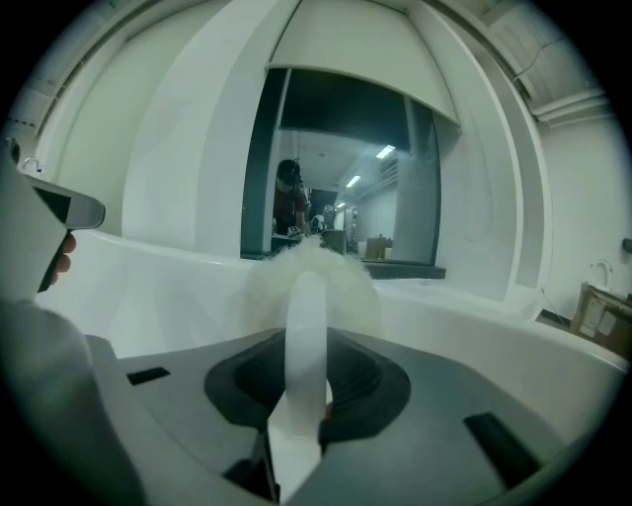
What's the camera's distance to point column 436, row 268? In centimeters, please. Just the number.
54.2
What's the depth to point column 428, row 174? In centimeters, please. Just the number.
59.9
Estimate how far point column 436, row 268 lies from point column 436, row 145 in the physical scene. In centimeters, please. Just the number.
61.7
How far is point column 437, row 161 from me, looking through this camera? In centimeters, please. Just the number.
53.8
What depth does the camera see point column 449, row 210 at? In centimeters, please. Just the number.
51.7
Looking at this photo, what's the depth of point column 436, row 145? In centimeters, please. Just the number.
52.6
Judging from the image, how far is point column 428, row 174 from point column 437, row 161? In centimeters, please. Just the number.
8.3
